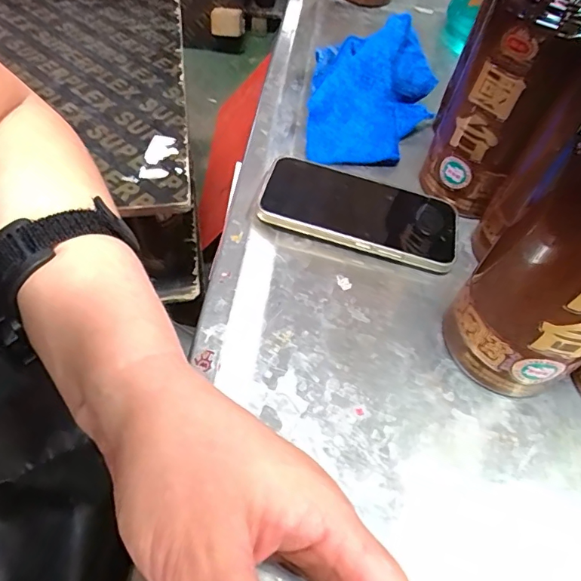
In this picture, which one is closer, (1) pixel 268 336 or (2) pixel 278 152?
(1) pixel 268 336

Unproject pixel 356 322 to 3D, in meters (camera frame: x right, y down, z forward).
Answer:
(0.046, 0.022, 0.330)

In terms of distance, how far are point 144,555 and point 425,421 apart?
7.50 inches

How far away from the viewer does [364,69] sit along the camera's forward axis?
0.447 metres

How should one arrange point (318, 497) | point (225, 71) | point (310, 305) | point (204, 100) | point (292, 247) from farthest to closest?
1. point (225, 71)
2. point (204, 100)
3. point (292, 247)
4. point (310, 305)
5. point (318, 497)

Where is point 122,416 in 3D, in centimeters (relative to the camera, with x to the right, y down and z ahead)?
(-5.9, 4.4, 17.2)

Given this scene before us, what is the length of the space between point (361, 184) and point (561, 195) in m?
0.193

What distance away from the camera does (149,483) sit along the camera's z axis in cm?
15.4

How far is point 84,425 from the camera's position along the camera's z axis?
0.667ft

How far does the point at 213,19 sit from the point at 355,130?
1.444 metres

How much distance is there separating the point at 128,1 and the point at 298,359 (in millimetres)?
893

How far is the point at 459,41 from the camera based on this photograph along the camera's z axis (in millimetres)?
585

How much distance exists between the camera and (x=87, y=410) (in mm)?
194

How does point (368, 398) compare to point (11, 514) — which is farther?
point (368, 398)

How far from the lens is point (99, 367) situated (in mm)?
183

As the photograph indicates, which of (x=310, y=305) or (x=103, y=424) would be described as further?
(x=310, y=305)

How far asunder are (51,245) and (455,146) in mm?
295

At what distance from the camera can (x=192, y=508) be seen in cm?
14.9

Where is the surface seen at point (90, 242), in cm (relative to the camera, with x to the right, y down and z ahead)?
(-9.7, -2.3, 23.1)

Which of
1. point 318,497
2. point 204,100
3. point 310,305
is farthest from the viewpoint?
point 204,100

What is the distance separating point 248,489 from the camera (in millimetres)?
157

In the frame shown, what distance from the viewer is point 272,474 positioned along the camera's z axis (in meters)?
0.162

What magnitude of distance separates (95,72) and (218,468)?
2.517 ft
